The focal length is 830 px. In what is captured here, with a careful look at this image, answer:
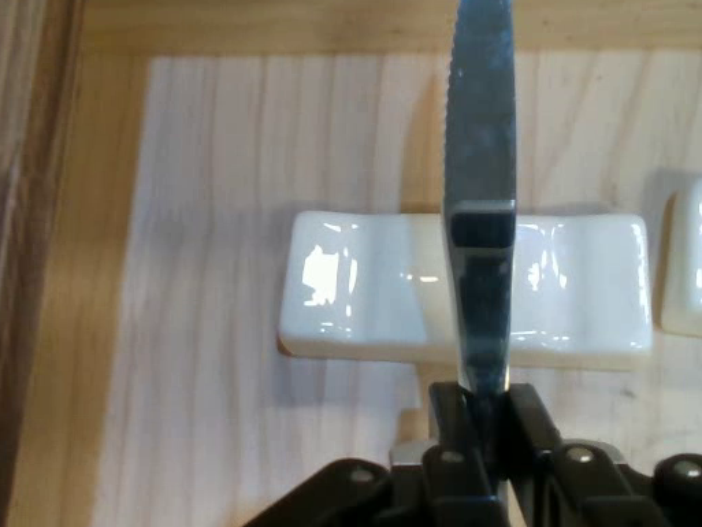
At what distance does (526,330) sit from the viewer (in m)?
0.234

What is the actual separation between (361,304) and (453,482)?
117mm

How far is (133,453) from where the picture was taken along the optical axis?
10.21 inches

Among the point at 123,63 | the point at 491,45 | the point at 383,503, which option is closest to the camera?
the point at 383,503

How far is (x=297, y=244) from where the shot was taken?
252 millimetres

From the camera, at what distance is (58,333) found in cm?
27.3

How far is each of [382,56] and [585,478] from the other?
0.613 feet

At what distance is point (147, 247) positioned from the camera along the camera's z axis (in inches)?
10.94

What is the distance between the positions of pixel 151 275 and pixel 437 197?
9.8cm

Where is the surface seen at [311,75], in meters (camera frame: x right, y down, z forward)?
(-0.014, -0.064, 0.286)

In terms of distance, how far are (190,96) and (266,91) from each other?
0.088 ft

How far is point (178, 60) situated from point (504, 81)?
165mm

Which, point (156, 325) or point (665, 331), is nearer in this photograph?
point (665, 331)

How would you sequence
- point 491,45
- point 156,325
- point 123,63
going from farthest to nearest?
point 123,63 → point 156,325 → point 491,45

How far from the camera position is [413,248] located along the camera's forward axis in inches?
9.70

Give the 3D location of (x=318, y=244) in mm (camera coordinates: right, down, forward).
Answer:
(-10, -6, 251)

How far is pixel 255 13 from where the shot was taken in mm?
265

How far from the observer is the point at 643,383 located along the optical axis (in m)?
0.245

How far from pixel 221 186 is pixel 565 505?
0.184 metres

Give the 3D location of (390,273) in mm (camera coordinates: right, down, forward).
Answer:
(12, 3, 245)

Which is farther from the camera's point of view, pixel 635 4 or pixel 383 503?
pixel 635 4

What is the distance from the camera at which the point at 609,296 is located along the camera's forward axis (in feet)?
0.769

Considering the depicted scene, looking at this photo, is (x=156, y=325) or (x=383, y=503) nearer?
(x=383, y=503)
